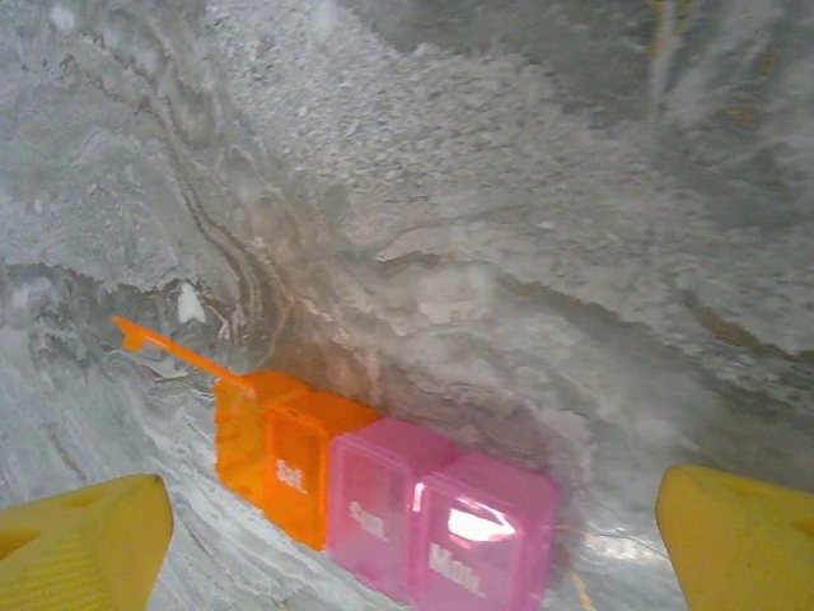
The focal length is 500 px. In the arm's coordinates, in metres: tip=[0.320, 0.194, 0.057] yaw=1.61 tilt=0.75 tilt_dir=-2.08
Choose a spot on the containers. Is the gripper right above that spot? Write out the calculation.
Containers: pixel (382, 490)
Where the gripper would land: (515, 435)
Error right in the picture ≈ -0.026 m
Error up in the picture ≈ -0.013 m
Picture right, in the arm's axes = (cos(yaw), sin(yaw)) = (cos(1.61), sin(1.61)) = (-0.039, 0.999)
Picture up, in the arm's axes = (-sin(yaw), cos(yaw)) = (-0.999, -0.039)
Move = error right · picture right + error up · picture up = -0.026 · (-0.039, 0.999) + (-0.013) · (-0.999, -0.039) = (0.014, -0.025) m
New position = tip + move = (0.320, 0.194) + (0.014, -0.025) = (0.334, 0.169) m
Length of the move = √(0.014² + (-0.025)²) = 0.029 m
Lined up (within 0.02 m)? 0.029 ≥ 0.02, so no
